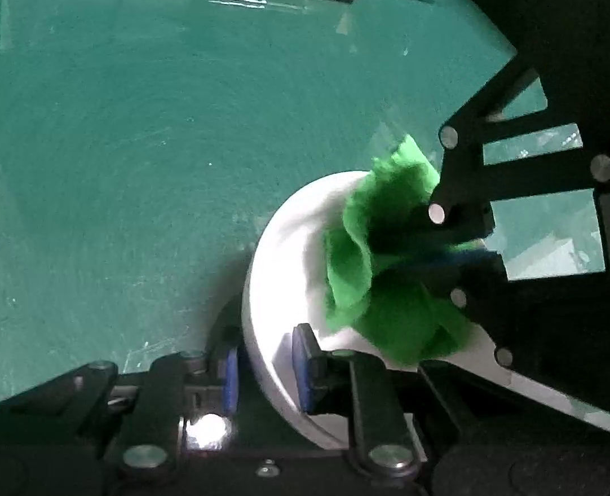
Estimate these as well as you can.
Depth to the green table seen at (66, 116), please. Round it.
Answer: The camera is 20 centimetres from the green table seen at (66, 116).
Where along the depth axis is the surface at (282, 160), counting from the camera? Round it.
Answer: About 24 centimetres.
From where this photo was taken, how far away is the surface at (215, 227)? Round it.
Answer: It's 20 centimetres away.
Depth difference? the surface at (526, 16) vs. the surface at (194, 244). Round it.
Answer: About 26 centimetres further away.
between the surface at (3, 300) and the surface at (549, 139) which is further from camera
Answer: It would be the surface at (549, 139).
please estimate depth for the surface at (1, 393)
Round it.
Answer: About 13 centimetres.
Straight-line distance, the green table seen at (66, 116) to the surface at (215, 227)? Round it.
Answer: The distance is about 11 centimetres.
